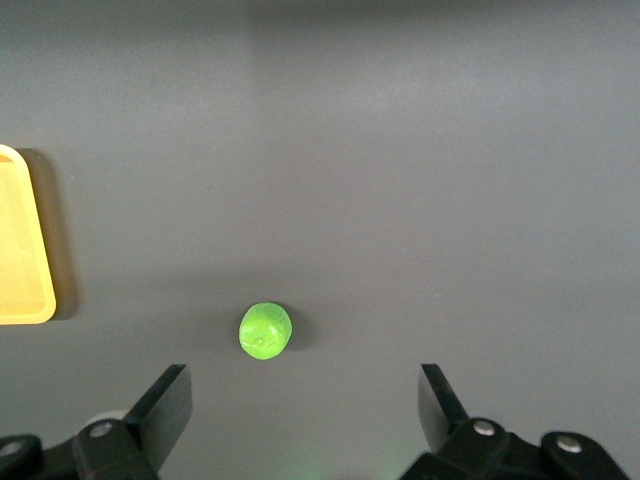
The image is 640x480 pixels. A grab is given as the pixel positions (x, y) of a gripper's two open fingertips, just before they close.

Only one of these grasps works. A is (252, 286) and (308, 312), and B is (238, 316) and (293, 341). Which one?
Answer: B

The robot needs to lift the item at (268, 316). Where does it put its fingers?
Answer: [[236, 320], [294, 341]]

